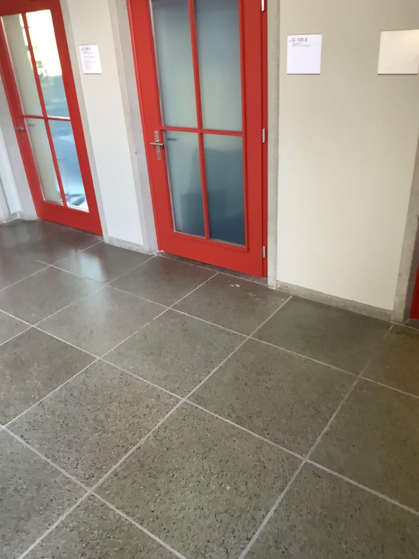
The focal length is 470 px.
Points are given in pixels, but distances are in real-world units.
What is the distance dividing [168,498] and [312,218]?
6.40 ft

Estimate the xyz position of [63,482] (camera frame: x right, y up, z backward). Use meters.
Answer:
(-0.68, -0.94, -2.14)

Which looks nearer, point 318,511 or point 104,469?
point 318,511

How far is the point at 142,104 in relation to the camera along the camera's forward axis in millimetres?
3576

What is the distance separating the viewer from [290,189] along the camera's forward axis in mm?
3145

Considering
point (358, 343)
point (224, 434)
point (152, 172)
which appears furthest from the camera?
point (152, 172)

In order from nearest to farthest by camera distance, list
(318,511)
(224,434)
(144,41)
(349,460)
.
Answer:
(318,511)
(349,460)
(224,434)
(144,41)

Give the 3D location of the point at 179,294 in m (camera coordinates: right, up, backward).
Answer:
(-0.24, -0.13, -3.56)

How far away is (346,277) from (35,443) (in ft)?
7.06

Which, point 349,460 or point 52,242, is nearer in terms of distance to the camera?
point 349,460

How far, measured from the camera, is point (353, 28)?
8.22 feet

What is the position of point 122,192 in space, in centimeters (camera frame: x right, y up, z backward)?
(-78, 76, -413)

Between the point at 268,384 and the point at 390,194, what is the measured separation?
132cm

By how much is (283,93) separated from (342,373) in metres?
1.72

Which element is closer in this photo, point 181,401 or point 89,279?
point 181,401

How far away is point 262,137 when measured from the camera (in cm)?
317

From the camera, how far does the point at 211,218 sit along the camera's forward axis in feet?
12.5

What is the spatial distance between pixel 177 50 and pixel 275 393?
3.35 meters

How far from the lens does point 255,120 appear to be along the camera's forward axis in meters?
3.12

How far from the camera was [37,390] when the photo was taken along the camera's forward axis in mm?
2688

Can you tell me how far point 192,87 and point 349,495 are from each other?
12.2 ft

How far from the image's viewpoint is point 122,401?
2.58 meters

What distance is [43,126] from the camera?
4.49 m
